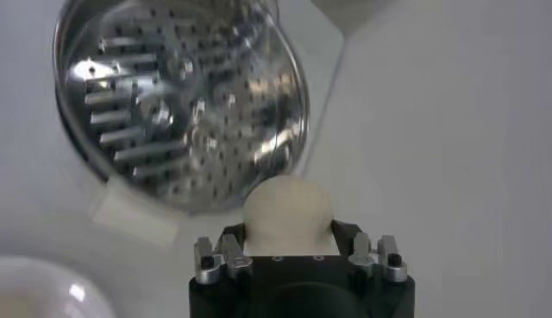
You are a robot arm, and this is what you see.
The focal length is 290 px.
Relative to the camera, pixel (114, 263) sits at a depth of 43.1 centimetres.
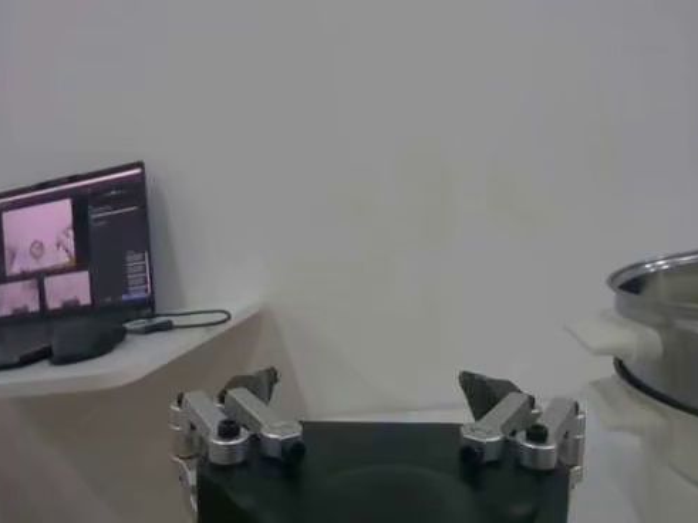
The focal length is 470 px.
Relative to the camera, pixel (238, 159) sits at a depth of 76.8 centimetres.
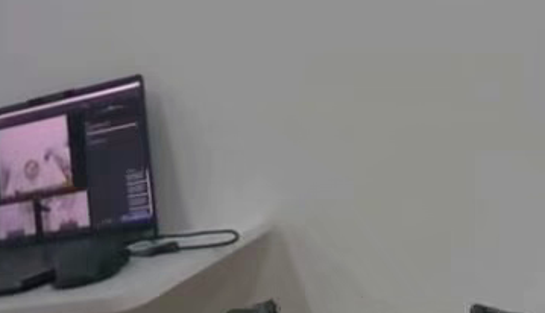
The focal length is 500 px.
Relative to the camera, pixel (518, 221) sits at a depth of 64.5 centimetres.
